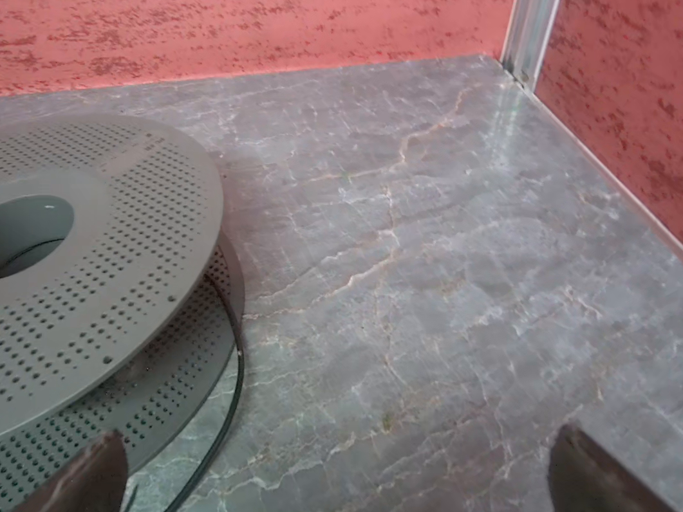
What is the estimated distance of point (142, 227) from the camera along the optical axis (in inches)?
7.98

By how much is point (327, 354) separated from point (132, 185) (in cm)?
13.2

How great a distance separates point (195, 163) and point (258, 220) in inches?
2.99

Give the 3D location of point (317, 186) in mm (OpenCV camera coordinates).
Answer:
(-19, -51, 327)

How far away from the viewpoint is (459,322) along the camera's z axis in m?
0.249

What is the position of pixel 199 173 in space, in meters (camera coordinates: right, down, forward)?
(-0.076, -0.042, 0.228)

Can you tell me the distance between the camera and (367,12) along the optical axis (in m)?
0.453

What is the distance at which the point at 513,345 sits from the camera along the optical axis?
0.787ft

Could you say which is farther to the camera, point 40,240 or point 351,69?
point 351,69

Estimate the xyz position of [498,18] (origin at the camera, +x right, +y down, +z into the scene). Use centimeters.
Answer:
(18.1, -25.8, 48.3)

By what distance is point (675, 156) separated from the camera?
0.345m

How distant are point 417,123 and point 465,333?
20.6cm

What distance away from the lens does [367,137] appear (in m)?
0.369

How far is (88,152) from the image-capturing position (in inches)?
9.52

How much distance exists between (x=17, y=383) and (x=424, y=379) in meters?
0.172

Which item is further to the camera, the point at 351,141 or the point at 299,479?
the point at 351,141

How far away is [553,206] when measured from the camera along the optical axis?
31.1 cm

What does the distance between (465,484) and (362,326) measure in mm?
85

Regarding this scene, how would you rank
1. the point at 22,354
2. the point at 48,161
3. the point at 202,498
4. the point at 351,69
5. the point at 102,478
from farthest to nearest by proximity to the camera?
the point at 351,69 → the point at 48,161 → the point at 202,498 → the point at 22,354 → the point at 102,478

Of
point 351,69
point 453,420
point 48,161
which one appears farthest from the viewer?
point 351,69

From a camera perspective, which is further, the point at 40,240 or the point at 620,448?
the point at 40,240

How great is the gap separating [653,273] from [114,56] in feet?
1.675

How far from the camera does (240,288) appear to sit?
0.263 meters
